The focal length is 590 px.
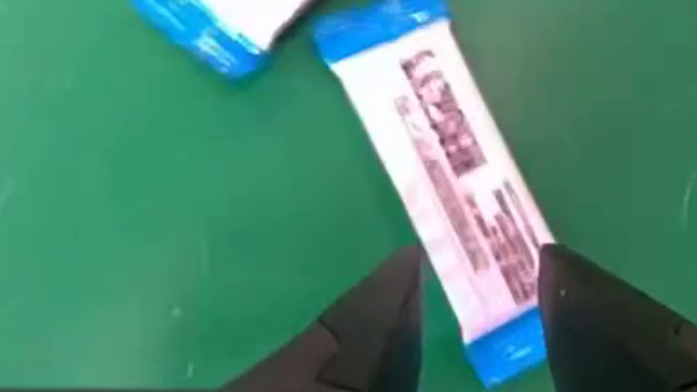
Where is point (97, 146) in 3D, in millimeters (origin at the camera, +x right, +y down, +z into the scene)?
(-58, -12, 146)

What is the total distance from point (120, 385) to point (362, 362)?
0.097 metres

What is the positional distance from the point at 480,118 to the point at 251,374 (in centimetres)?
9.0

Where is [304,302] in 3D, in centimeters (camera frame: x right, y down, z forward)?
(-1.0, 2.5, 14.2)

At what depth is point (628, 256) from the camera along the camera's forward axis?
142mm

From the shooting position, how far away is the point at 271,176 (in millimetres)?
145

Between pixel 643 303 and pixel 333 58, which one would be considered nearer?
pixel 643 303

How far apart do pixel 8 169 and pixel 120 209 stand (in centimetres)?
2.7

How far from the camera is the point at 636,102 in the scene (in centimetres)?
14.5

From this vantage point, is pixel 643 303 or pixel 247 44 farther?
pixel 247 44

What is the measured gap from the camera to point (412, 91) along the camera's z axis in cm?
13.6

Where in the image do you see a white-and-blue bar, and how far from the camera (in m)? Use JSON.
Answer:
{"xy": [440, 176], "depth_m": 0.135}

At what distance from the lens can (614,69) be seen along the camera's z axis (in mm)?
146

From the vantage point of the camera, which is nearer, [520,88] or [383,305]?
[383,305]

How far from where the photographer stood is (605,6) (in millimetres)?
147

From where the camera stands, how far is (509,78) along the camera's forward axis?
0.479 feet

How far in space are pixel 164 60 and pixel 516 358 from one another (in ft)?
0.359

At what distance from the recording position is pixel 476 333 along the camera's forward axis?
133 millimetres
